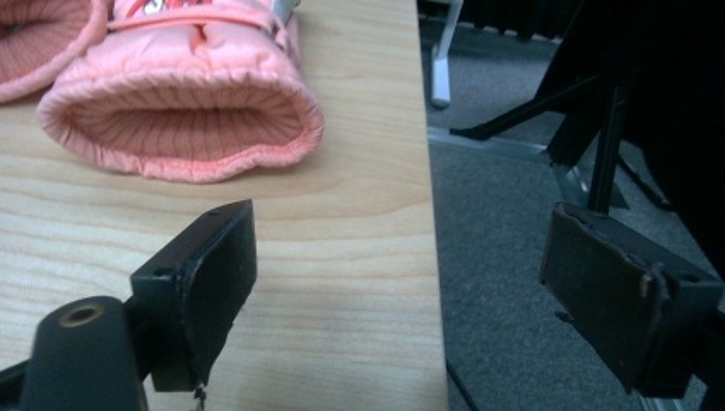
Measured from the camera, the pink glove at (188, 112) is 144 mm away.
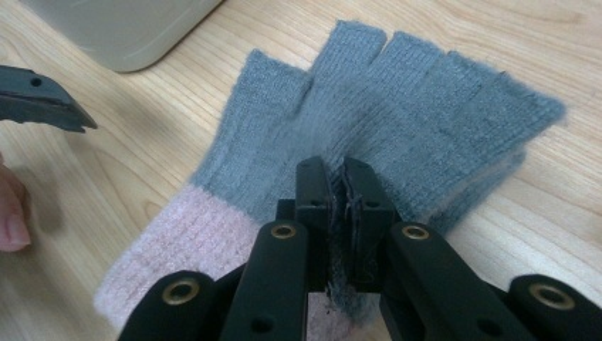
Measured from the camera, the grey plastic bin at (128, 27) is 165 mm away.
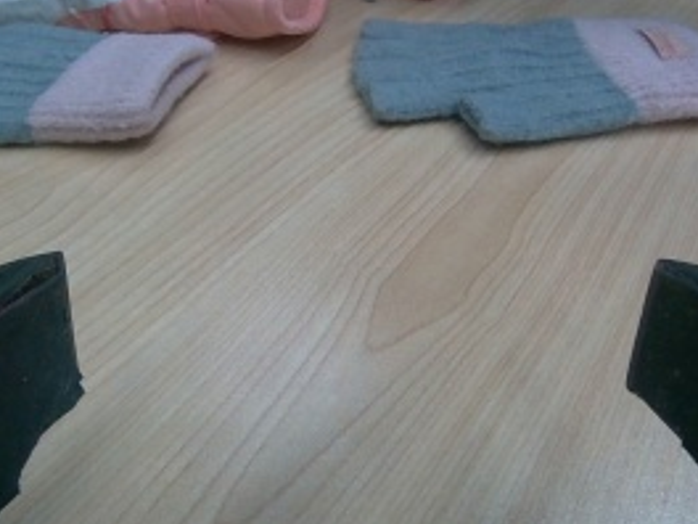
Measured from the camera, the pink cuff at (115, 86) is 221 mm away.
